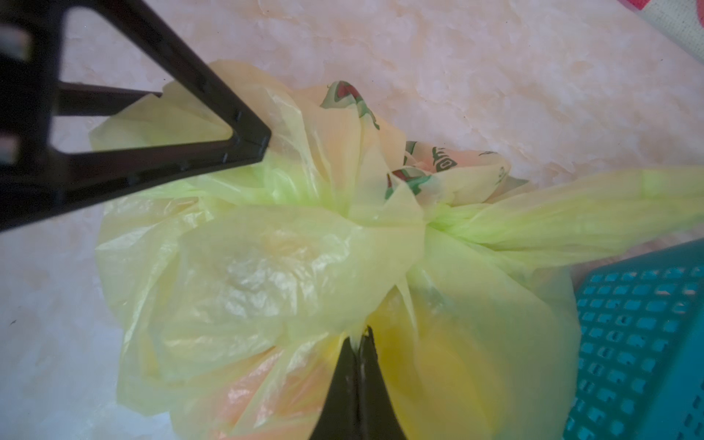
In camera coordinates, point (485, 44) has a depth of 241 mm.
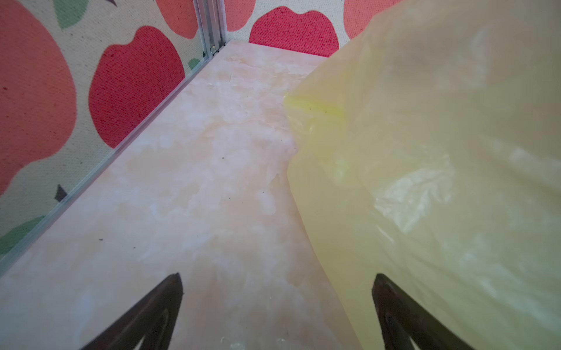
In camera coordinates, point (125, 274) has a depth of 137 mm.
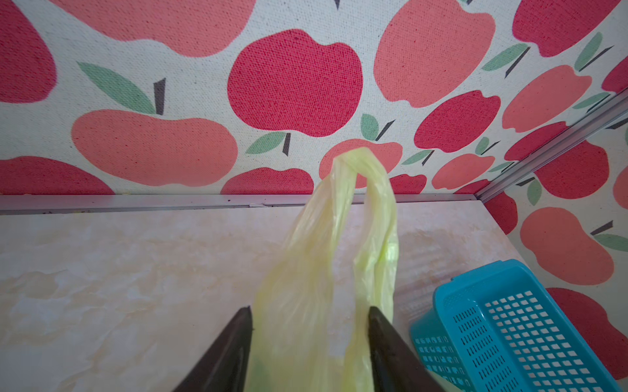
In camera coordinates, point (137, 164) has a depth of 310 mm.
